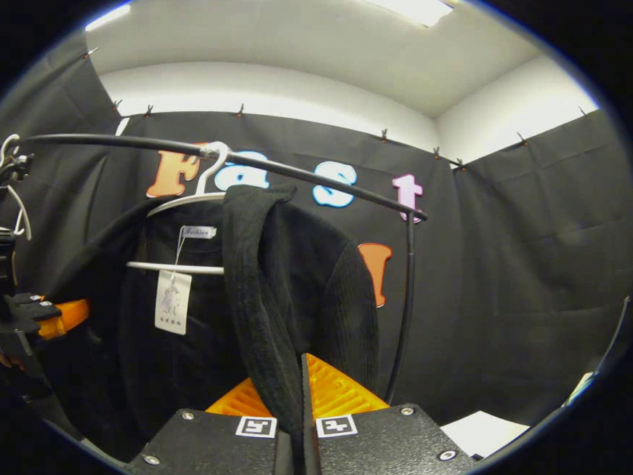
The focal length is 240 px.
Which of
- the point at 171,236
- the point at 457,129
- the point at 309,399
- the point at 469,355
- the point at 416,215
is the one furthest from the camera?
the point at 457,129

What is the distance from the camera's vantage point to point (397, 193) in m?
1.20

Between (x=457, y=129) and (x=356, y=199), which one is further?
(x=457, y=129)

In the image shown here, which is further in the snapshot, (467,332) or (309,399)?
(467,332)

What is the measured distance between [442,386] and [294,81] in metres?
3.06

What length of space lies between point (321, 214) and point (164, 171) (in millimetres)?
808

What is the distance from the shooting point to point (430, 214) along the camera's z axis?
4.003 feet

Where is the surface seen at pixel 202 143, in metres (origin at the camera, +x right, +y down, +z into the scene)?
(-0.576, -0.564, 1.010)

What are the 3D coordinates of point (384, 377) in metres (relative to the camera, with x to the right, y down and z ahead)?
(0.349, 0.752, 0.897)

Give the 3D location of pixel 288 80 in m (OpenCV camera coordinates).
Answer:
(-0.224, -1.785, 1.805)

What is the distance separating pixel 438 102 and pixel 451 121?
309 millimetres

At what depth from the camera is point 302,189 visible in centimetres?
108.6

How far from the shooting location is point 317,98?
1.80 m

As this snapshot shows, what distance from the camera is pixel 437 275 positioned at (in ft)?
3.73

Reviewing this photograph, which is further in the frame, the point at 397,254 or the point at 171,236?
the point at 397,254

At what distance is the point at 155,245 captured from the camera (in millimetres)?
281

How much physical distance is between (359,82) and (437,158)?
5.055 ft

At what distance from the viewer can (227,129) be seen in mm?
1065

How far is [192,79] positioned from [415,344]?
2889 mm

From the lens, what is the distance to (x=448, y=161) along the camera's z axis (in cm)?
138.1

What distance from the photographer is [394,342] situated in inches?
37.79

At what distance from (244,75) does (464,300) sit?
2799 millimetres

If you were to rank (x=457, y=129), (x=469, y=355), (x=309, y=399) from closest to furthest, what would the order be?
(x=309, y=399) → (x=469, y=355) → (x=457, y=129)
